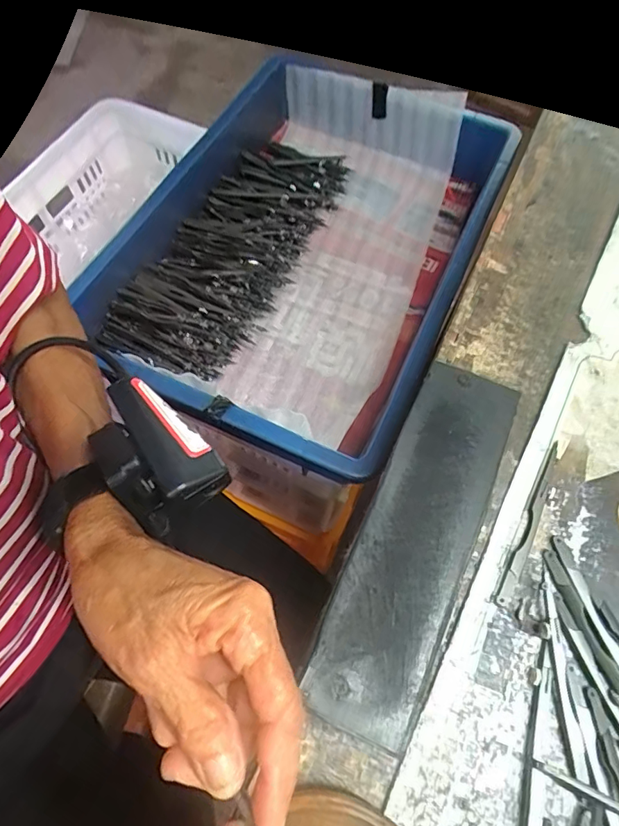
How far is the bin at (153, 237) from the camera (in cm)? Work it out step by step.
Endpoints: (470, 112), (311, 471)
Physical size ~ 36.9 cm
Apparent size = sqrt((470 - 311)**2 + (471 - 112)**2) = 393 px
Focal length ~ 490 px
Depth = focal length * physical size / apparent size = 490 * 36.9 / 393 = 46.0 cm
